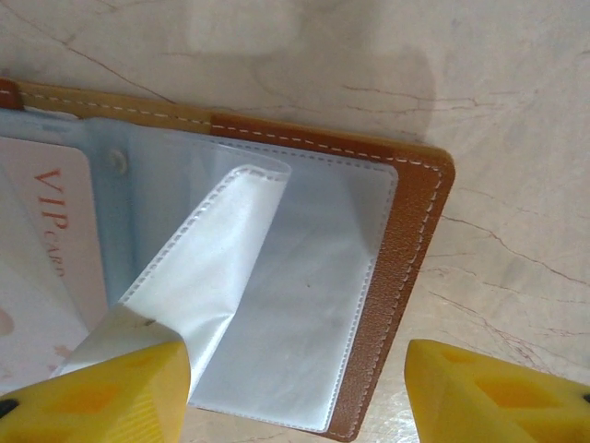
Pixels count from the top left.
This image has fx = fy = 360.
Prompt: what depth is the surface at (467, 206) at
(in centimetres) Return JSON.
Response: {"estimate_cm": 9.5}

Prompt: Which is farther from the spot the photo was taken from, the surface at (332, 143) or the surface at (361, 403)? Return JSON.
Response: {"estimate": "surface at (361, 403)"}

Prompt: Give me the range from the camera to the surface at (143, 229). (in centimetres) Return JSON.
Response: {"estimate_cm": 9.3}

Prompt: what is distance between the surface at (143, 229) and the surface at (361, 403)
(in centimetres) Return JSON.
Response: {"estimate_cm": 9.2}

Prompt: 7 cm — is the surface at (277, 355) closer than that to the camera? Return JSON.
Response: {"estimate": false}

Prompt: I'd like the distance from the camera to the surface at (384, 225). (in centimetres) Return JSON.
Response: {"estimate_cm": 9.2}

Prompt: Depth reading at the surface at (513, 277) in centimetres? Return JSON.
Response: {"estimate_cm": 10.5}

